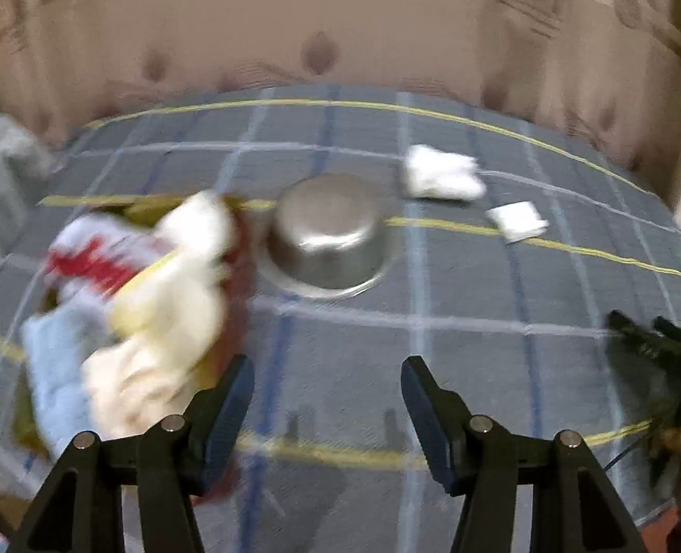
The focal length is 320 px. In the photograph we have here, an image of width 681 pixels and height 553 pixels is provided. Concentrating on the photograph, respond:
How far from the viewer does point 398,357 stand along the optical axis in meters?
0.24

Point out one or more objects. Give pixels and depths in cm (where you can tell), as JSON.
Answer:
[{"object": "pale blue towel", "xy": [53, 373]}, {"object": "cream cloth", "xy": [165, 332], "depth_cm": 17.8}, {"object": "steel bowl", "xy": [330, 241], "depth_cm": 24.8}, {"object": "red-walled tray", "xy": [241, 248], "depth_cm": 23.0}]

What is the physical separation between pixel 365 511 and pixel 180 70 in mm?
630

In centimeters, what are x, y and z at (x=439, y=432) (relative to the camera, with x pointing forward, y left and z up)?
(7.7, -2.7, -4.2)

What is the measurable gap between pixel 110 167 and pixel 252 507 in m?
0.45

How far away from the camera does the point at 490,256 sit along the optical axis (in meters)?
0.29

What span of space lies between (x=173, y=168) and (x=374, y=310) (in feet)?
0.99

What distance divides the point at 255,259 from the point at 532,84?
20.05 inches

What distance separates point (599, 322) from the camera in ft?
0.84

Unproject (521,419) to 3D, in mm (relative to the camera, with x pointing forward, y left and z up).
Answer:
(207, -145, -114)

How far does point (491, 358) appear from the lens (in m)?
0.24

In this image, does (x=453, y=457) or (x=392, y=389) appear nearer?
(x=453, y=457)

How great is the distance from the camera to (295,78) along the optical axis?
0.44m

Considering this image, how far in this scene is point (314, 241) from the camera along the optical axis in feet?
0.82

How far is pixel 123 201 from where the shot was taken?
31.6 cm

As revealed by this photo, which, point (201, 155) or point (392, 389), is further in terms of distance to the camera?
point (201, 155)

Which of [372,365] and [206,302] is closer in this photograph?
[206,302]

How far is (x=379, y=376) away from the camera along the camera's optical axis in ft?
0.75
